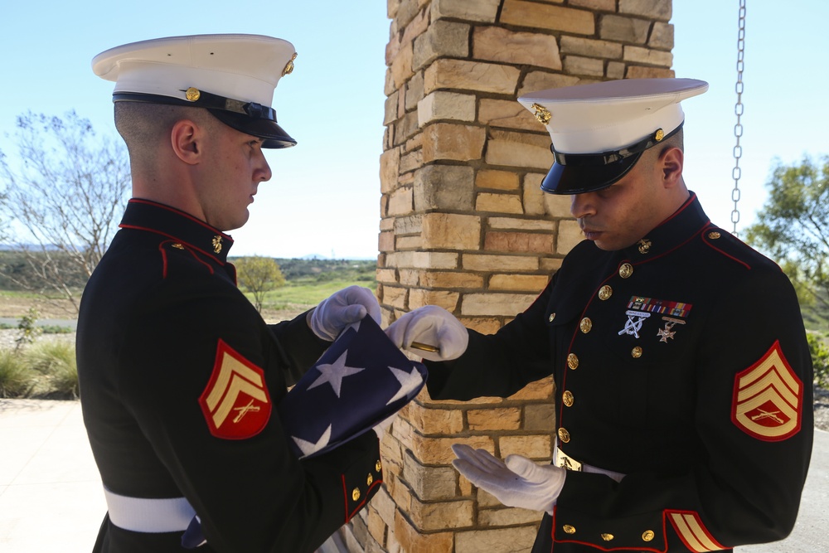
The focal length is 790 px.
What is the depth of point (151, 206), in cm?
104.4
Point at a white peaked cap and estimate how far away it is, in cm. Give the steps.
Pixel: (205, 77)
Endpoints: (92, 60), (274, 87)
Span in the image = √((274 − 92)² + (87 − 60)²) = 184 px
Physical span ≈ 24.8 cm
Distance = focal length × physical span ÷ span in the image = 790 × 24.8 ÷ 184 = 106.5 cm
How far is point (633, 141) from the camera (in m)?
1.148
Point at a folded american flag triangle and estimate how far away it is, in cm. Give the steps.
Pixel: (350, 390)
Endpoints: (288, 439), (398, 350)
Span in the image = √((398 − 288)² + (439 − 350)²) = 141 px
Physical span ≈ 18.3 cm
Distance = focal length × physical span ÷ span in the image = 790 × 18.3 ÷ 141 = 102.5 cm
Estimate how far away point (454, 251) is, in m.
1.660
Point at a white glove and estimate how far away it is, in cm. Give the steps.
Pixel: (511, 477)
Endpoints: (454, 459), (558, 494)
Span in the image = √((558 − 454)² + (494 − 459)²) = 110 px
Physical span ≈ 15.4 cm
Distance = focal length × physical span ÷ span in the image = 790 × 15.4 ÷ 110 = 110.6 cm
